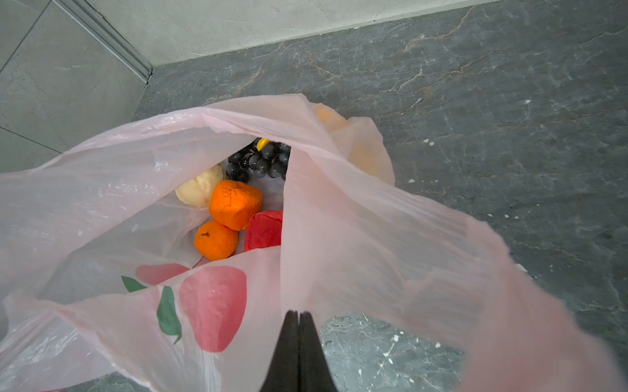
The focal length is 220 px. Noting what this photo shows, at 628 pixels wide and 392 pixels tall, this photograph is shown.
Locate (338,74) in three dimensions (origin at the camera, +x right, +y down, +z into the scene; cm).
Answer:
(6.3, -18.5, 35.7)

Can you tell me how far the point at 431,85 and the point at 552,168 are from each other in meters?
0.158

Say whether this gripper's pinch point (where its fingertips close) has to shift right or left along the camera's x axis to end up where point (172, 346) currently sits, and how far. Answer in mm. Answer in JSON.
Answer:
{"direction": "left", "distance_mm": 74}

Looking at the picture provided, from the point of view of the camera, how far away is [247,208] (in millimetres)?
282

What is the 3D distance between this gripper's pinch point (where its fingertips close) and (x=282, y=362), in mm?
30

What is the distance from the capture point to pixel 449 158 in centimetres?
26.0

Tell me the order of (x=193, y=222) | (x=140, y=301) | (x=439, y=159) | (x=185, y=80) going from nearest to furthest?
(x=140, y=301)
(x=439, y=159)
(x=193, y=222)
(x=185, y=80)

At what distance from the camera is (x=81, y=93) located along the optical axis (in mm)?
514

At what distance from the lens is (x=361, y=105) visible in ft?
1.063

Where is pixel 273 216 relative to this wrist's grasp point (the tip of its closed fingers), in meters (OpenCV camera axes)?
(-0.030, -0.028, 0.163)

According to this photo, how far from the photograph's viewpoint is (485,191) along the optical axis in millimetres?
237

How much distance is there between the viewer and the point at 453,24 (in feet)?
1.040

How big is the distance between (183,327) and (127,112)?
0.680m

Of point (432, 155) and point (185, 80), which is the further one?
point (185, 80)

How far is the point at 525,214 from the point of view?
21.9cm

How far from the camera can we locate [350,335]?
9.22 inches

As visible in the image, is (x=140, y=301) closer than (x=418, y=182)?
Yes

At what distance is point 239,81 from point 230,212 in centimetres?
28.3

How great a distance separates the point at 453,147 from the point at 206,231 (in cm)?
32.4

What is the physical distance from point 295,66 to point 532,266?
16.02 inches

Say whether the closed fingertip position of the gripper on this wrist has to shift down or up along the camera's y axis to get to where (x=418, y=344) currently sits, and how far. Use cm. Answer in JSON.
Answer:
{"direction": "down", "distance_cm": 8.5}

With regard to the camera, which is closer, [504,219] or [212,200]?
[504,219]

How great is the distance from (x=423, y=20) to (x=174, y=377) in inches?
19.04

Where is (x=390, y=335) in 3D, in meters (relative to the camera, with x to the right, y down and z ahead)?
(0.092, 0.133, 0.223)

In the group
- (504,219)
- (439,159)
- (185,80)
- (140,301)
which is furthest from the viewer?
(185,80)

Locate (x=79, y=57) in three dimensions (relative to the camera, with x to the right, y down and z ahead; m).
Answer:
(-0.505, -0.299, 0.505)

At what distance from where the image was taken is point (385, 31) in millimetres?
354
